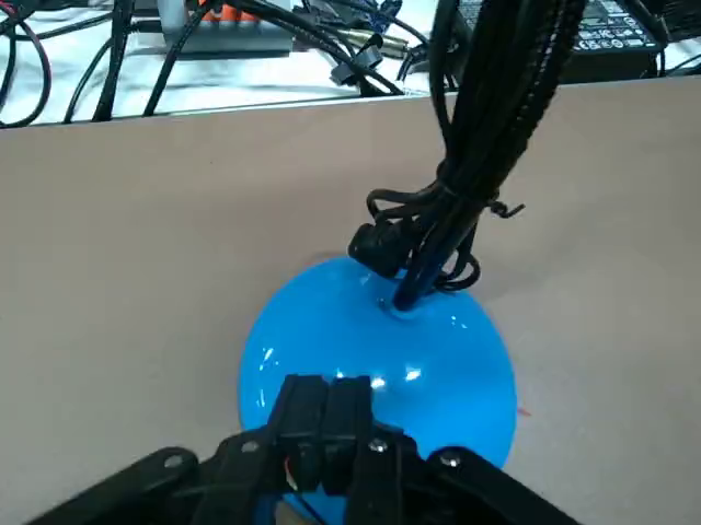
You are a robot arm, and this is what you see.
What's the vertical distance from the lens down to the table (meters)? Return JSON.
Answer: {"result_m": 0.216}
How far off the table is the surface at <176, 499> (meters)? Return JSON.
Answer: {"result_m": 0.106}
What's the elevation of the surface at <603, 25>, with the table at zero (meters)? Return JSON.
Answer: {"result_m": 0.027}
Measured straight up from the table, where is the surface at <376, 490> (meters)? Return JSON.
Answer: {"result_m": 0.122}
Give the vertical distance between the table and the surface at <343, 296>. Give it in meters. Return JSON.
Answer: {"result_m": 0.015}
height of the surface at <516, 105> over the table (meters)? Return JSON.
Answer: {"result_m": 0.145}
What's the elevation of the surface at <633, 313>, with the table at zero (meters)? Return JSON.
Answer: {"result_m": 0.000}
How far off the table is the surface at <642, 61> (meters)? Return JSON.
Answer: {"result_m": 0.015}
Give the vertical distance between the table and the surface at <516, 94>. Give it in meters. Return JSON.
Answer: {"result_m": 0.147}
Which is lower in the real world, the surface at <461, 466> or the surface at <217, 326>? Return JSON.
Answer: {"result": "surface at <217, 326>"}
